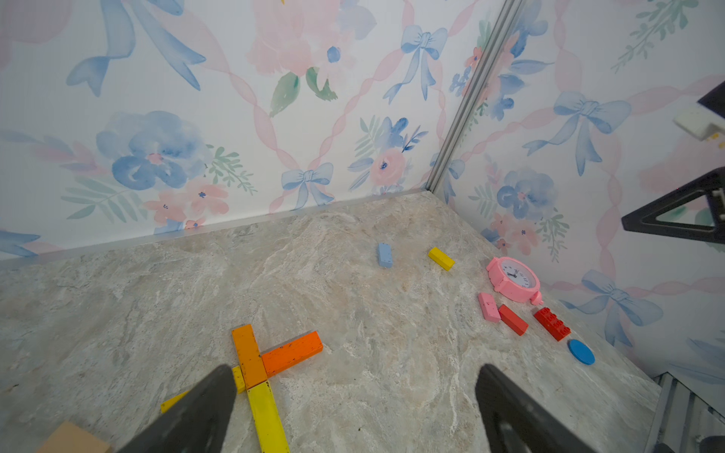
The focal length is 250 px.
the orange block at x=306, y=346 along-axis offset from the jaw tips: 21.2 cm.
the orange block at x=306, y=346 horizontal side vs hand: Left.
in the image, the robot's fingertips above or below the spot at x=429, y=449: Above.
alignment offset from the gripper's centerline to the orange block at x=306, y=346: 8.0 cm left / 24.1 cm down.
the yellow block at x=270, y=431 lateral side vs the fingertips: Left.
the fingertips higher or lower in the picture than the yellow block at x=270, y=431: Higher.
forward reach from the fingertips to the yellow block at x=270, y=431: 11.0 cm.
